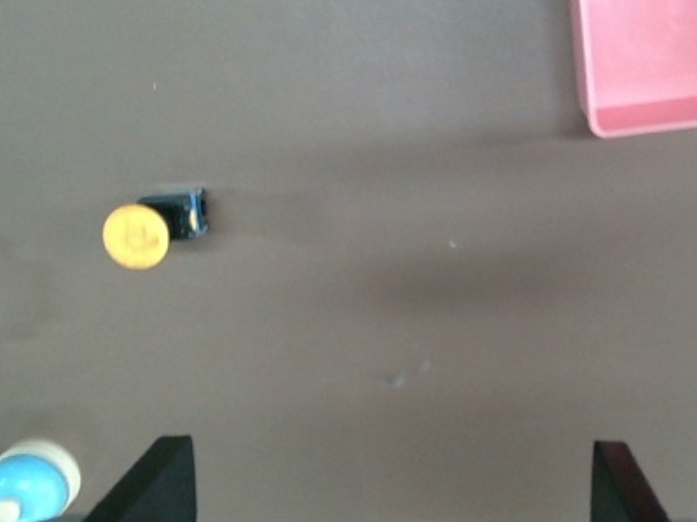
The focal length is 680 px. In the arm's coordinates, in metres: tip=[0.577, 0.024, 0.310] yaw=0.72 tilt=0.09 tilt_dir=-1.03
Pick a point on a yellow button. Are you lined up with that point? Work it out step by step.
Yellow button: at (135, 231)
Where the gripper would land: (431, 207)
Gap right in the image ≈ -0.172 m
Gap up in the image ≈ 0.004 m
Image right, in the arm's axes = (cos(yaw), sin(yaw)) = (cos(0.72), sin(0.72)) = (0.752, 0.659)
Image up, in the arm's axes = (-sin(yaw), cos(yaw)) = (-0.659, 0.752)
Move = gap right × image right + gap up × image up = -0.172 × (0.752, 0.659) + 0.004 × (-0.659, 0.752) = (-0.132, -0.110) m
Target = tip + move = (0.577, 0.024) + (-0.132, -0.110) = (0.445, -0.086) m
Distance to move = √((-0.132)² + (-0.110)²) = 0.172 m
Lined up (within 0.02 m)? 0.172 ≥ 0.02, so no
